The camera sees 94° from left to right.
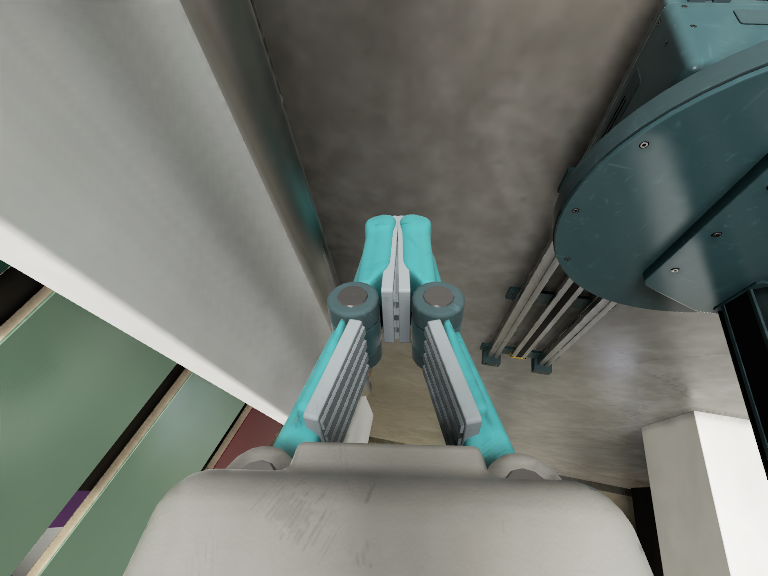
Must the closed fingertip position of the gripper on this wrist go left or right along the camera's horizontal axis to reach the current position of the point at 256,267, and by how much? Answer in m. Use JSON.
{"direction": "left", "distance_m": 0.061}

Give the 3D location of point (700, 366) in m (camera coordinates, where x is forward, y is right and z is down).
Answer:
(1.277, 1.122, 0.278)

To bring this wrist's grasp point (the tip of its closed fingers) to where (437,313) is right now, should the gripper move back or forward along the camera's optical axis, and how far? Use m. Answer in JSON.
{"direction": "back", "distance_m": 0.040}

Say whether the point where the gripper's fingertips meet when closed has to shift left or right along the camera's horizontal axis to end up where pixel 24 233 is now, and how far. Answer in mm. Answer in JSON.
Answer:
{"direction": "left", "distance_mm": 74}

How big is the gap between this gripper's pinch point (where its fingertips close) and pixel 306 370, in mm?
140

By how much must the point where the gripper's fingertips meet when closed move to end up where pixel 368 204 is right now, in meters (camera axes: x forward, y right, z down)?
(0.740, -0.043, -0.193)

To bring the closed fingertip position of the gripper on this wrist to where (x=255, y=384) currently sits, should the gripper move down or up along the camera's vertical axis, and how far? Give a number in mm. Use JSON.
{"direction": "down", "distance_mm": 56}

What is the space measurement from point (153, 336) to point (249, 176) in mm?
69

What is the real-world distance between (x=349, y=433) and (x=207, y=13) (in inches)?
17.13

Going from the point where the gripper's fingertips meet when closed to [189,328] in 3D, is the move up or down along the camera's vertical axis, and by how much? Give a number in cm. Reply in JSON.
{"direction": "down", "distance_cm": 2.3}

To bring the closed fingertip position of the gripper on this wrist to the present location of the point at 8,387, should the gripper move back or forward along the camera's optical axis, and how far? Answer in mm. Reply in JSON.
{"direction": "forward", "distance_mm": 21}

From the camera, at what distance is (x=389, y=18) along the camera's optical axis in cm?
52.4

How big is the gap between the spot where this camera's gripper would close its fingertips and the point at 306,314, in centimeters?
11.2

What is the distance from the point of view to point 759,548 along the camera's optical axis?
1.40 meters

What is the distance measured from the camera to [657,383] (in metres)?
1.48

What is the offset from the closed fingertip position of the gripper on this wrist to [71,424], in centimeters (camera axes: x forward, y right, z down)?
(5.5, -17.1, 8.2)

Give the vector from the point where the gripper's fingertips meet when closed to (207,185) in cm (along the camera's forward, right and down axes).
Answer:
(-1.7, -6.4, -2.4)

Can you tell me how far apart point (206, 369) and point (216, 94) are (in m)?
0.10

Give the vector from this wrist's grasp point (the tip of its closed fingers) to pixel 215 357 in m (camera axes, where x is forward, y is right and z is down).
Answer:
(0.001, -0.069, 0.036)

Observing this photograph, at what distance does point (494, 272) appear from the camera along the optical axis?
1.02 m
